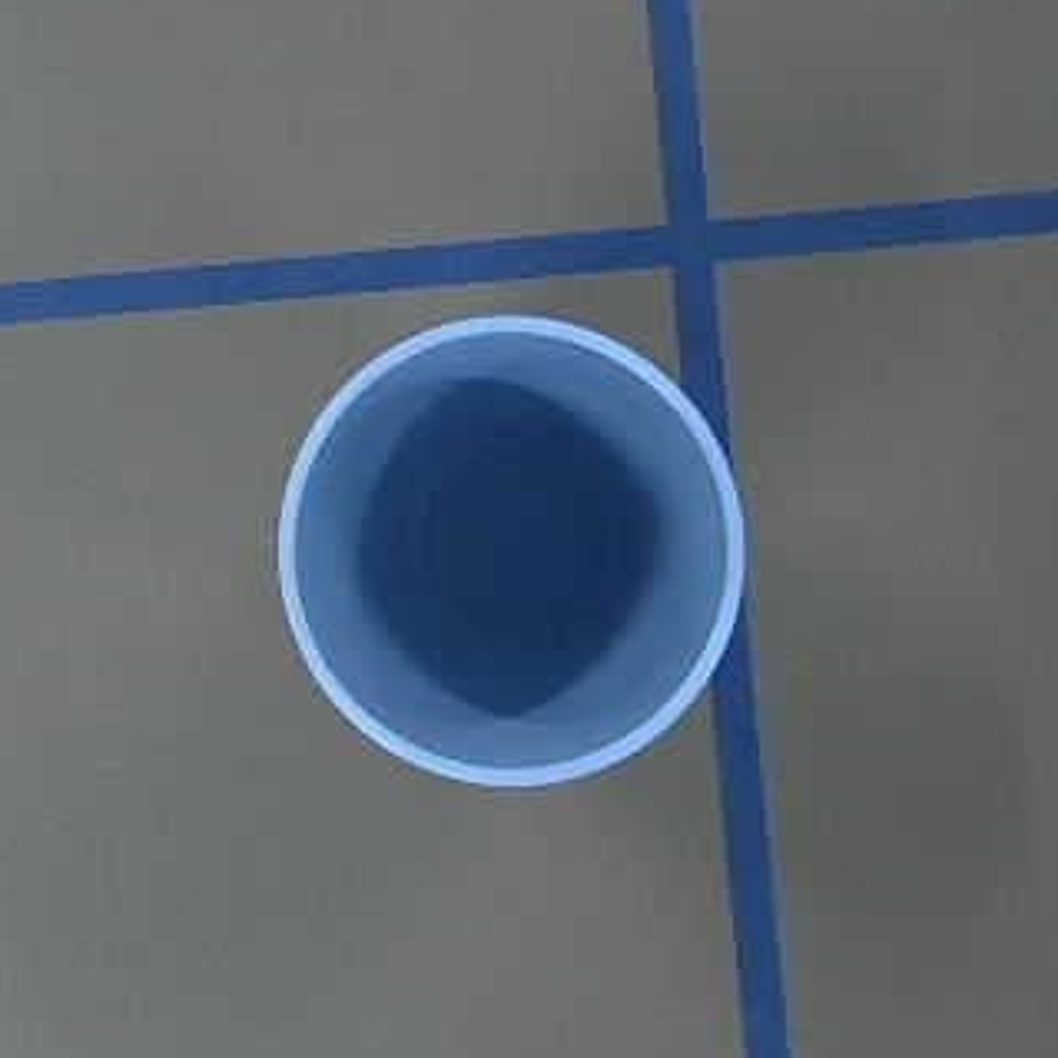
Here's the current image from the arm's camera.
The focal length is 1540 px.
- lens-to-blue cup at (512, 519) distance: 365 mm
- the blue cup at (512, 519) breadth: 78 mm
